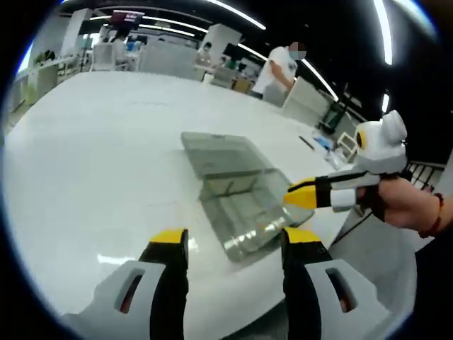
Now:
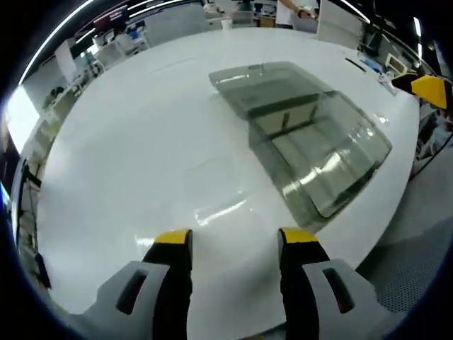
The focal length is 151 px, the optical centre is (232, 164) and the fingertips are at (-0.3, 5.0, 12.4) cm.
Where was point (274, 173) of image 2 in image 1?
[215, 224]
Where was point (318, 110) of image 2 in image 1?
[258, 182]
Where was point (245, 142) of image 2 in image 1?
[196, 196]
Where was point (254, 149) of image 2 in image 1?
[202, 203]
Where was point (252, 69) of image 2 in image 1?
[215, 137]
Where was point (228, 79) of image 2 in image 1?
[195, 141]
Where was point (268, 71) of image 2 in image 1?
[227, 142]
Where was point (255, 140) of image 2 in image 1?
[205, 196]
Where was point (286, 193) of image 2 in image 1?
[223, 238]
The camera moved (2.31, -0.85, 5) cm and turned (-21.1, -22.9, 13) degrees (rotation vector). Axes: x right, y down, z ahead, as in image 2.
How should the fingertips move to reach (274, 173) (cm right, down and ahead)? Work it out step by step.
Same point in image 1: (215, 224)
Lens distortion: too large to triangulate
Depth by eye: about 13.8 cm
Right of the camera: about 4.0 cm
Down from the camera: about 0.9 cm
Offset = (right, down, depth) - fingertips = (4.0, 0.9, 13.8) - (-0.3, 5.0, 12.4) = (4.3, -4.1, 1.4) cm
Would closing now pinch that exact spot? no
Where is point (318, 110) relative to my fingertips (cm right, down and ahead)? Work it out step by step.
Same point in image 1: (258, 182)
Lens distortion: too large to triangulate
Depth by eye: about 17.9 cm
Right of the camera: about 12.2 cm
Down from the camera: about -7.8 cm
Offset = (right, down, depth) - fingertips = (12.2, -7.8, 17.9) - (-0.3, 5.0, 12.4) = (12.5, -12.8, 5.5) cm
Would closing now pinch that exact spot? no
